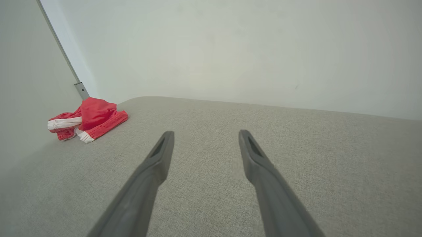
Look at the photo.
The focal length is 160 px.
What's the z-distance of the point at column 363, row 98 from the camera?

42.9 cm.

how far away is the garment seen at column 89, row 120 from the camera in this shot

40.9 cm.

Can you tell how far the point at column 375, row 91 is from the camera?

40.9 cm.

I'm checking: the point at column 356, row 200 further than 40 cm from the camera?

Nope.

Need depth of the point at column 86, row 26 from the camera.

80.1 cm.

